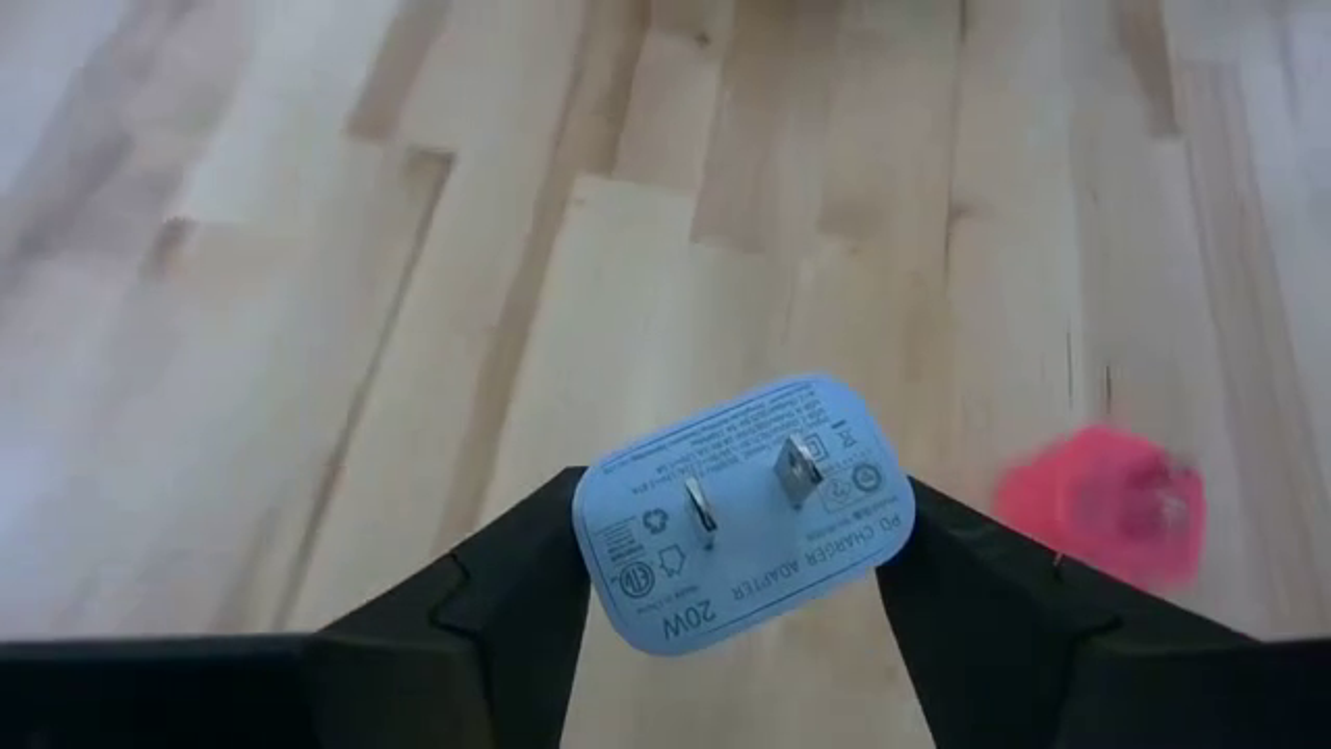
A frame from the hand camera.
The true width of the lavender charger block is 25 millimetres.
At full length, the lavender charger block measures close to 39 millimetres.
